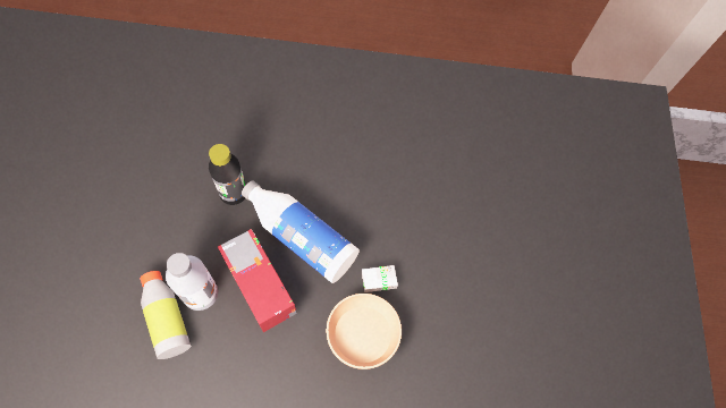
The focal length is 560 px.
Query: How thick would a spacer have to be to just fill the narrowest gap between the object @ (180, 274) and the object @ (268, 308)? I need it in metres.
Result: 0.028
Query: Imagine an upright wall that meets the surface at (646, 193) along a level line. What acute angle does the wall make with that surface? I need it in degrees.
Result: 90
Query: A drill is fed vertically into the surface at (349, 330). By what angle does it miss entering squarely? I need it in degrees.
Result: 0
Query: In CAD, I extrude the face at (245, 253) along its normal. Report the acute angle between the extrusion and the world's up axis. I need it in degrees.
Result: 0
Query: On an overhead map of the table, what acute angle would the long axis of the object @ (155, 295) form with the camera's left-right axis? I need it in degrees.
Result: 66
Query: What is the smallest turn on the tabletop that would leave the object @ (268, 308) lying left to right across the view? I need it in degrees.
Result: 59
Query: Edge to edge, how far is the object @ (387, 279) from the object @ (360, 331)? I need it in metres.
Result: 0.016
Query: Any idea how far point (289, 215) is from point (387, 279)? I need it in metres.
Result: 0.182
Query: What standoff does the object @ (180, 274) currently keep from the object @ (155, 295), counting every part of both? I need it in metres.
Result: 0.007
